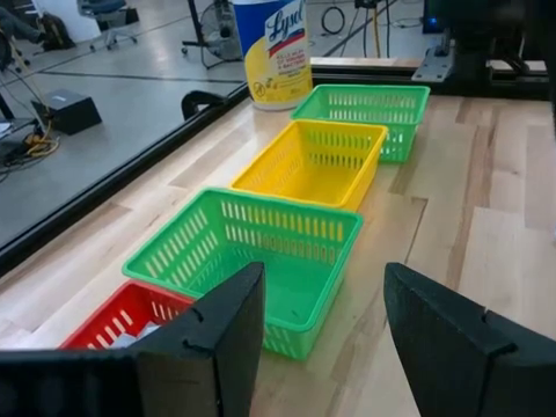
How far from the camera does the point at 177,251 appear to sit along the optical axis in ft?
1.045

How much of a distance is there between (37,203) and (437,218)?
7.874 feet

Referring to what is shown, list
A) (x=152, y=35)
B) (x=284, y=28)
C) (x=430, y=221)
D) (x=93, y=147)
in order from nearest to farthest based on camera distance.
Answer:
1. (x=430, y=221)
2. (x=284, y=28)
3. (x=93, y=147)
4. (x=152, y=35)

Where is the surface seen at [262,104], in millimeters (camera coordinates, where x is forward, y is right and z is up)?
(618, -25, 170)

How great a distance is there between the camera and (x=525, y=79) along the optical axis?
531 mm

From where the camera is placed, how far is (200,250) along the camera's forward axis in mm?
341

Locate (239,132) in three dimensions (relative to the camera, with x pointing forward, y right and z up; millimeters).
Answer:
(570, -58, 114)

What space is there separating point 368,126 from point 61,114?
3.081m

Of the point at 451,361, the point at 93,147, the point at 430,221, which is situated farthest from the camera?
the point at 93,147

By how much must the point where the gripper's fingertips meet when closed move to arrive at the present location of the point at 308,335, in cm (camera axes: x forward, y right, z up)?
(11.6, 0.4, -5.6)

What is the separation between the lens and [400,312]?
0.091 meters

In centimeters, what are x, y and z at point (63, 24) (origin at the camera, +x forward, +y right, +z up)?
(507.4, -285.5, 244.3)

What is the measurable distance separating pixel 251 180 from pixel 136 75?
4121mm

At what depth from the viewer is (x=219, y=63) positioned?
3891mm

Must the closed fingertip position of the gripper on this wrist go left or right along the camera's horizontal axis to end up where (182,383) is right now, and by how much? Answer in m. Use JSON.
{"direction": "left", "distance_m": 0.026}

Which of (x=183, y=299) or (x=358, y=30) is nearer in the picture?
(x=183, y=299)

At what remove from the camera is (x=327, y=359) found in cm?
25.6

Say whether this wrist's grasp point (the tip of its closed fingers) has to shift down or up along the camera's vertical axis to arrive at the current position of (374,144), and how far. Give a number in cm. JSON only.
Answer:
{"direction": "up", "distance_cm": 9.0}

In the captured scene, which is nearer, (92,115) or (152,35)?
(92,115)

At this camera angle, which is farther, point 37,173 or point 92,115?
point 92,115

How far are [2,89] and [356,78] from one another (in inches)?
149.02

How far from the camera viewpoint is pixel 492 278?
0.288 metres

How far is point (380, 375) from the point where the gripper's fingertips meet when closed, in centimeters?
16.8

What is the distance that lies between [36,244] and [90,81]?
4.237 meters

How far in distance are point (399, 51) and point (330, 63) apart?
8.866 ft

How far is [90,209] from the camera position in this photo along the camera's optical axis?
452 millimetres

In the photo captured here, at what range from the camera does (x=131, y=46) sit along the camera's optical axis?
504.0cm
